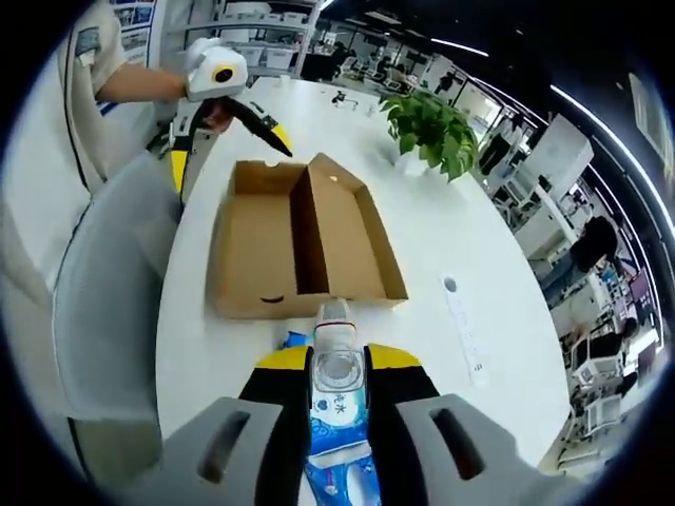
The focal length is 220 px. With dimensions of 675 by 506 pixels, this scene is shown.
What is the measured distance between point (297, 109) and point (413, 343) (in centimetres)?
101.2

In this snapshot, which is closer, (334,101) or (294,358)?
(294,358)

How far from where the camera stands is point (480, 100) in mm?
3996

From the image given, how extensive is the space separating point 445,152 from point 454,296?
15.65 inches

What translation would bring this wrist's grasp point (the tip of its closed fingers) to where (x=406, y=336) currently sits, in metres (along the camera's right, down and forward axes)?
(0.113, 0.105, 0.243)

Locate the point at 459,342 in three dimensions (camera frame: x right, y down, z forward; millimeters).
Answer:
(256, 196, 390)

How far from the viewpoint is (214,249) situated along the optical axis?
364 mm

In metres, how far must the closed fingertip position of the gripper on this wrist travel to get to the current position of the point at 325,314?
0.039

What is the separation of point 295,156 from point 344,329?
23.21 inches

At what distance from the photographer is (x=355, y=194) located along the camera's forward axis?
0.531 metres

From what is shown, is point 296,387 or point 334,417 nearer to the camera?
point 296,387

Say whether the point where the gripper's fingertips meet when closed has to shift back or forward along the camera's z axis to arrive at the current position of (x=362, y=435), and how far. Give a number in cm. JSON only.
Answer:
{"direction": "forward", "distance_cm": 9.5}

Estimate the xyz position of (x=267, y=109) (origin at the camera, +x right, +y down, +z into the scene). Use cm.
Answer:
(-31.1, -61.5, 79.7)

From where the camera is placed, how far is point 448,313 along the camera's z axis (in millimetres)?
427

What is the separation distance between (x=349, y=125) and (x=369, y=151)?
0.223 meters

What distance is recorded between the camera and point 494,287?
0.525 m

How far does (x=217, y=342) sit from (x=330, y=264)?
21.1 cm

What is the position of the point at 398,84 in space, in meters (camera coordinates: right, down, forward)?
(1.548, -4.270, 4.447)

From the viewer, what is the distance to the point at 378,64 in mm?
4440

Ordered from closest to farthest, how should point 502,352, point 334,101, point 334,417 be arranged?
point 334,417, point 502,352, point 334,101

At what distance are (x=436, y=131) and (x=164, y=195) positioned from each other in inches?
27.92

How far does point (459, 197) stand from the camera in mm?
770

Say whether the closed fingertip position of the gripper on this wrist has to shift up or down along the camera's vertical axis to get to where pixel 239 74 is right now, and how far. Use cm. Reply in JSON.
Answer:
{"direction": "up", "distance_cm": 26.9}

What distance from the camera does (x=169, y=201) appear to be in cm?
35.0

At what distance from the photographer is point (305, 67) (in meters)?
1.947

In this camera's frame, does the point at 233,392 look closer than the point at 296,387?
No

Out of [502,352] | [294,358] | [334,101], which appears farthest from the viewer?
[334,101]
